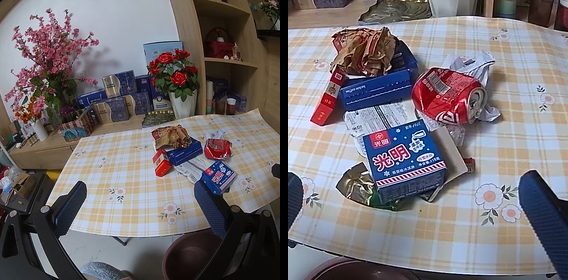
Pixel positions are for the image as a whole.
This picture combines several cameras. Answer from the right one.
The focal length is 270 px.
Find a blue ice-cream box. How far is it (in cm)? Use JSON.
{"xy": [405, 165], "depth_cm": 30.7}
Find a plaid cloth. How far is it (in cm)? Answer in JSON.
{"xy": [565, 100], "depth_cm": 45.0}
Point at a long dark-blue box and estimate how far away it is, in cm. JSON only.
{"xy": [379, 85], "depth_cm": 42.2}
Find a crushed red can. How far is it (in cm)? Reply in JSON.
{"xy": [449, 95], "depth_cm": 39.7}
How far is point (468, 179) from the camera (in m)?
0.360
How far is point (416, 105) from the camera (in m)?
0.403
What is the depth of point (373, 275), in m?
0.483
